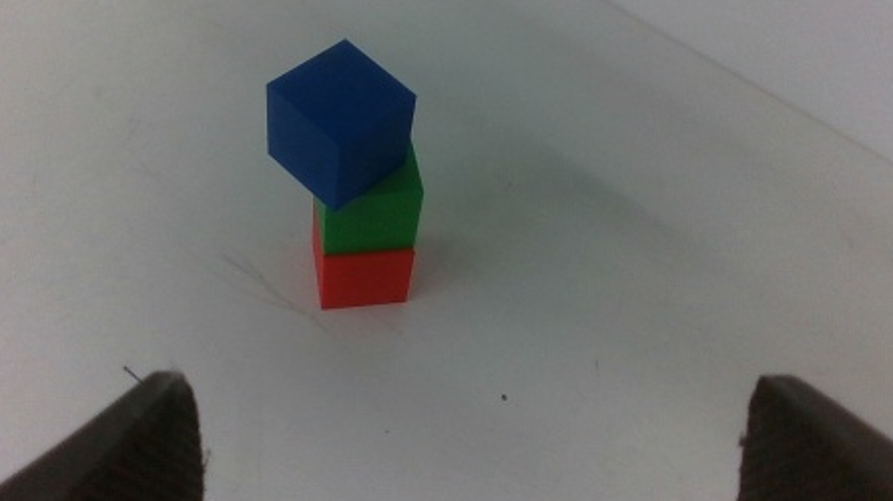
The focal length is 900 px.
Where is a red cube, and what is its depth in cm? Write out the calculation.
Location: (366, 273)
Endpoints: (316, 264), (412, 264)
Size in the image = 412 - 316 = 96 px
Physical size ≈ 5.3 cm
Depth = focal length · physical size / size in the image = 900 · 5.3 / 96 = 49.7 cm
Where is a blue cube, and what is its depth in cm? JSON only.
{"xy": [342, 119], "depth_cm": 41.8}
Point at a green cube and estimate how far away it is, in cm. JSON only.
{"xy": [376, 209], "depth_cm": 46.3}
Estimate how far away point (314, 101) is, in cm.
42.2
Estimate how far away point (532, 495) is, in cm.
46.4
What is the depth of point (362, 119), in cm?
42.0
